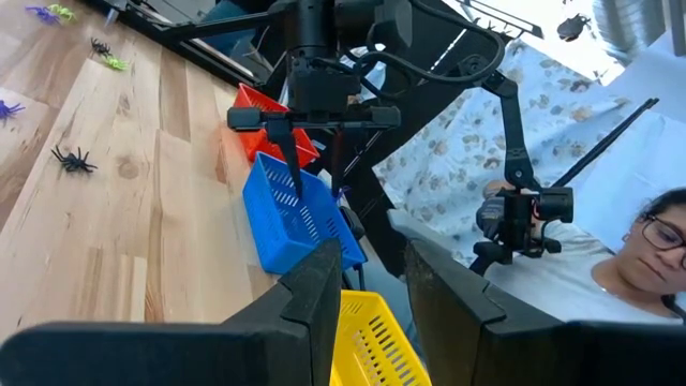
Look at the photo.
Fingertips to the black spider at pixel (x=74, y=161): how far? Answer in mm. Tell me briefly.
317 millimeters from the fingertips.
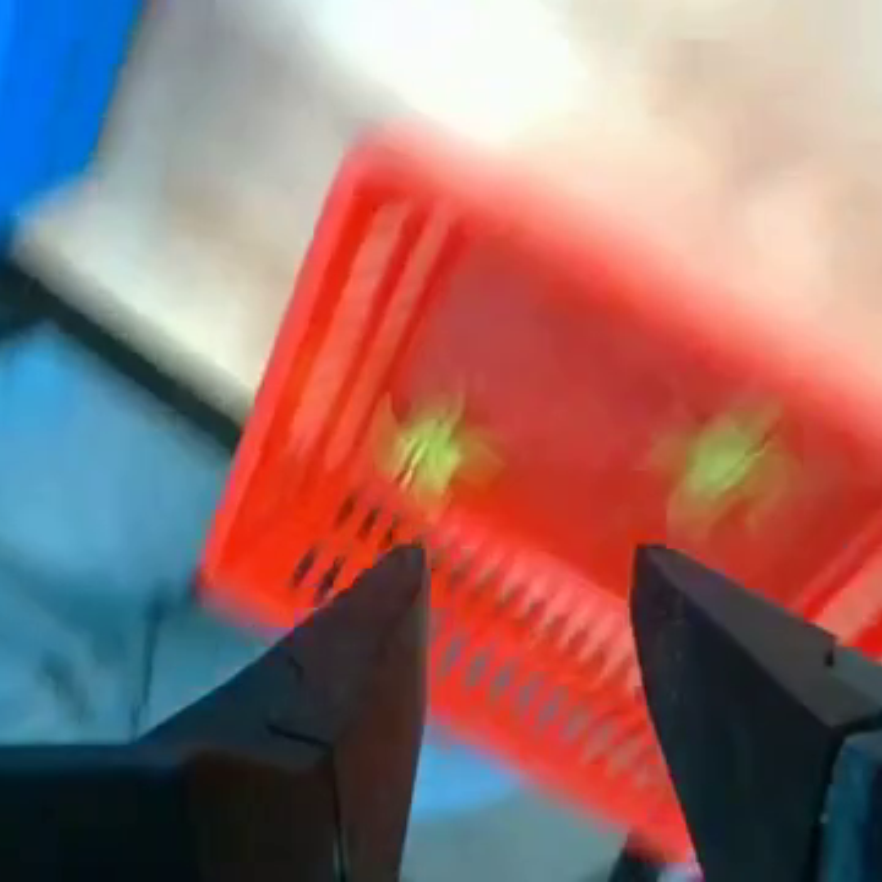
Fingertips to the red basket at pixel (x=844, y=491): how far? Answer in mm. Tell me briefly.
118 millimeters from the fingertips.
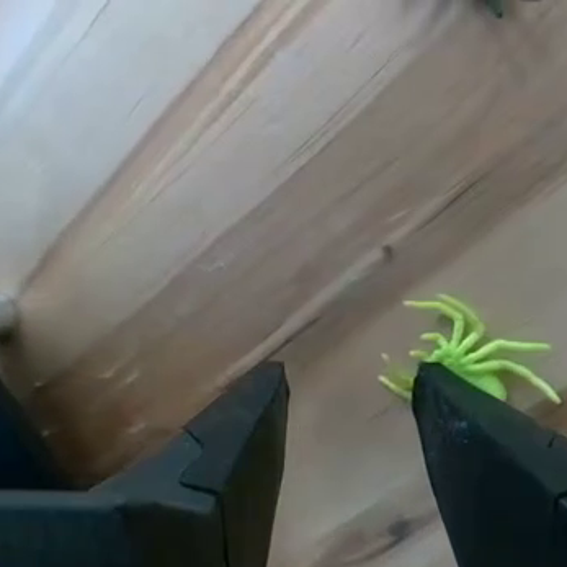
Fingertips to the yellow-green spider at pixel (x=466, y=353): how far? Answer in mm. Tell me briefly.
23 millimeters from the fingertips.
